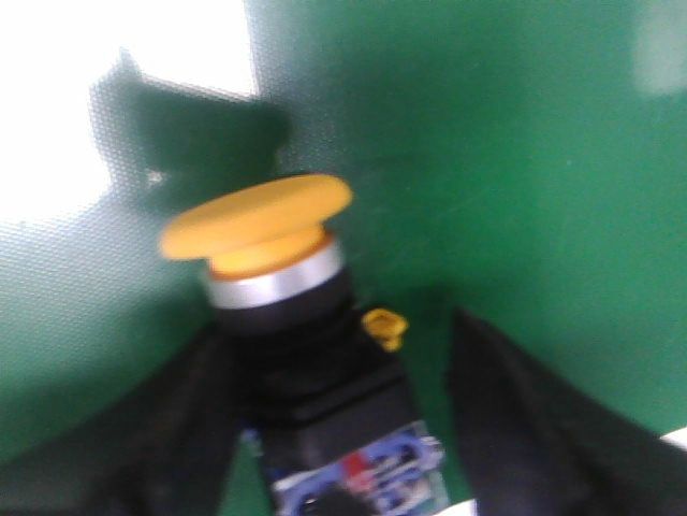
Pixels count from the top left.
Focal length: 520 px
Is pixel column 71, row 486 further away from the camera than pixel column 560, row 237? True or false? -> false
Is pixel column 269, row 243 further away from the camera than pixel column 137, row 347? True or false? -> false
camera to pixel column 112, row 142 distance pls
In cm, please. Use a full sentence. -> From where the picture was taken, pixel column 112, row 142 is about 11.1 centimeters away.
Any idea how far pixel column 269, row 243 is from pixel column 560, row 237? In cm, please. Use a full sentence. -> Between pixel column 269, row 243 and pixel column 560, row 237, the distance is 7.2 centimeters.
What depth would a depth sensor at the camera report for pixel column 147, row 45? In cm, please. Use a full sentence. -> Along the camera's viewing axis, pixel column 147, row 45 is 10.8 centimeters out.
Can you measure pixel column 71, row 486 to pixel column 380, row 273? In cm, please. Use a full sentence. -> Measured in 3D, the distance from pixel column 71, row 486 to pixel column 380, row 273 is 7.6 centimeters.
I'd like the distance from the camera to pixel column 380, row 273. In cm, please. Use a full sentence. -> In this image, the depth of pixel column 380, row 273 is roughly 12.3 centimeters.
